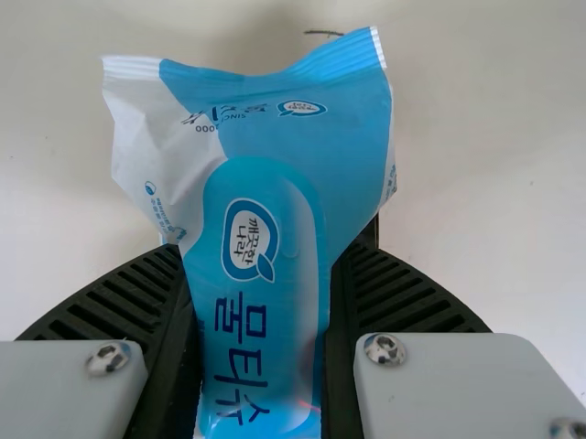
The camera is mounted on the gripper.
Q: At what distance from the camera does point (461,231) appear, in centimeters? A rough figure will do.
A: 16 cm.
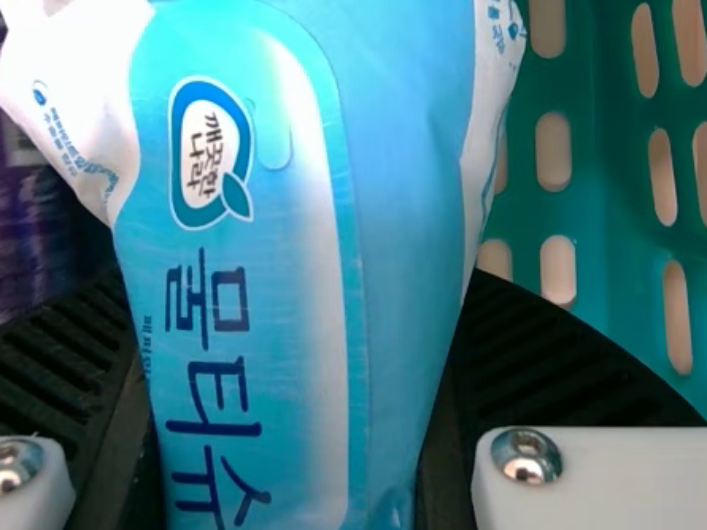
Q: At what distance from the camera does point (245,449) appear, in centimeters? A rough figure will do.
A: 9 cm.
